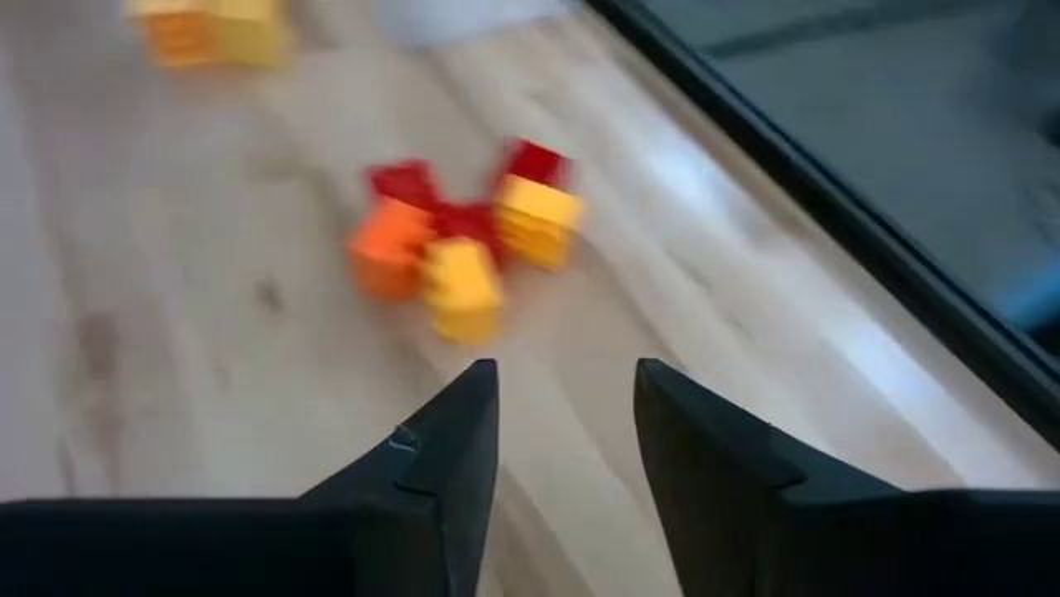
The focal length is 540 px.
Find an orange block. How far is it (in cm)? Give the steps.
Pixel: (385, 246)
Endpoints: (374, 294), (400, 201)
Size in the image = √((400 − 374)² + (294 − 201)²) = 97 px
Real size ≈ 4.1 cm
Distance = focal length × real size / size in the image = 540 × 4.1 / 97 = 22.8 cm
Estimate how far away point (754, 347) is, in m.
0.252
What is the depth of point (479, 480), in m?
0.078
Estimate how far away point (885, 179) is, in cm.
166.8
